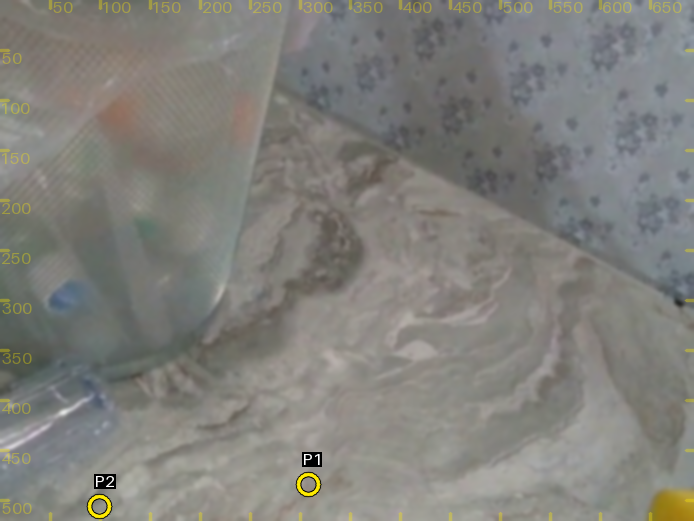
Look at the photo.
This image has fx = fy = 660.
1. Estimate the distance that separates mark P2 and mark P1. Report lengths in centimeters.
As the crow flies, mark P2 to mark P1 is 12.7 cm.
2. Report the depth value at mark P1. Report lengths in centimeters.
The depth of mark P1 is 41.5 cm.
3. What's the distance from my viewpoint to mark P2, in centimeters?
Relative to the camera, mark P2 sits at a depth of 37.3 cm.
